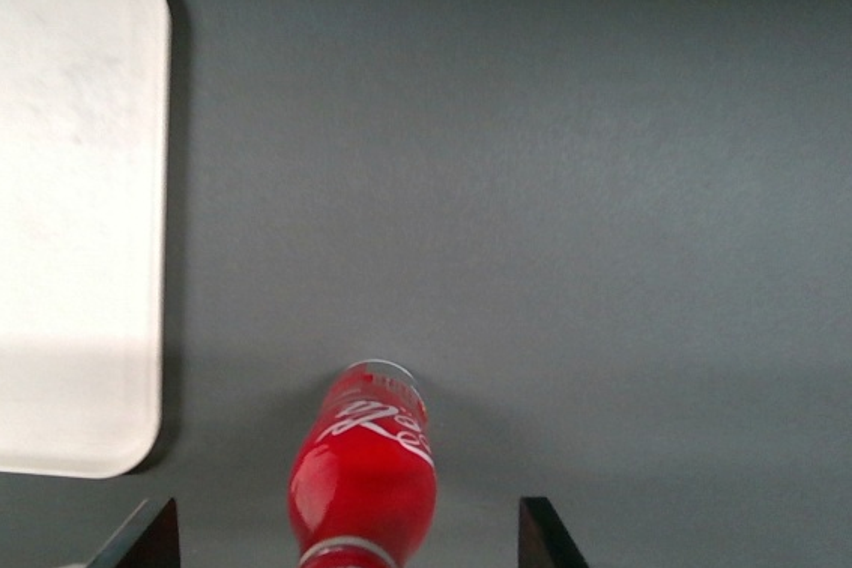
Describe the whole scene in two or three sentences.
A plain grey surface fills most of the view, with a white or cream tray with rounded corners partly visible on the left. A red bottle with white lettering is near the bottom, between the dark tips of a gripper. The right side of the surface is empty.
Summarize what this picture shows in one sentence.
A red bottle with white script lettering is between two dark gripper fingers on a grey surface, with a pale tray at the left.
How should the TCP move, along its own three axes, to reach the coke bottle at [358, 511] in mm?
right: 4 millimeters / down: 3 millimeters / forward: 5 millimeters
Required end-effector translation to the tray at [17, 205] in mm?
left: 180 millimeters / up: 89 millimeters / forward: 157 millimeters
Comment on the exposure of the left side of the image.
Very bright, nearly overexposed
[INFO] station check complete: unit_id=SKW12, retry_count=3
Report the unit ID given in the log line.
SKW12
